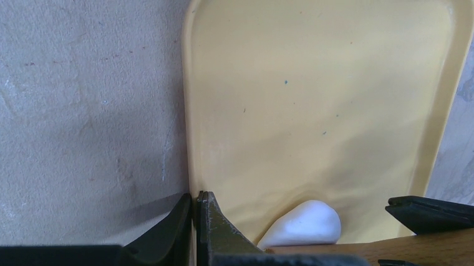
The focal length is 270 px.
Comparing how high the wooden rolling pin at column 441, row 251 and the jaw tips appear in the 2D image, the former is lower.
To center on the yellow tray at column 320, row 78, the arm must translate right.
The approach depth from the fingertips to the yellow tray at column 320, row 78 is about 63 millimetres.
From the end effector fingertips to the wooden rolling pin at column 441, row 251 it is 114 millimetres.
